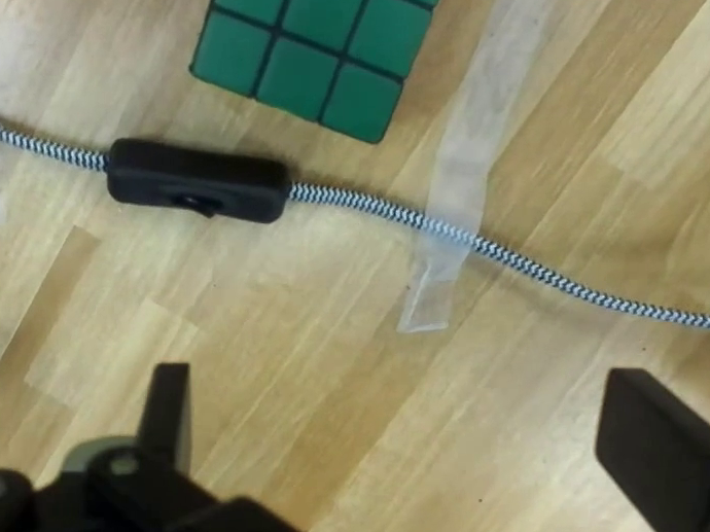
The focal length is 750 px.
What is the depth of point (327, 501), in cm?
30.2
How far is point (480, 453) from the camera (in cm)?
29.6
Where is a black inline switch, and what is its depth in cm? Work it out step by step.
Pixel: (175, 177)
Edges: (106, 167), (288, 195)
Span in the image = √((288 - 106)² + (195 - 167)²) = 184 px
Physical span ≈ 5.9 cm
Distance from the camera = focal length · physical span / span in the image = 750 · 5.9 / 184 = 24.0 cm
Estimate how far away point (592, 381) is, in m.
0.29
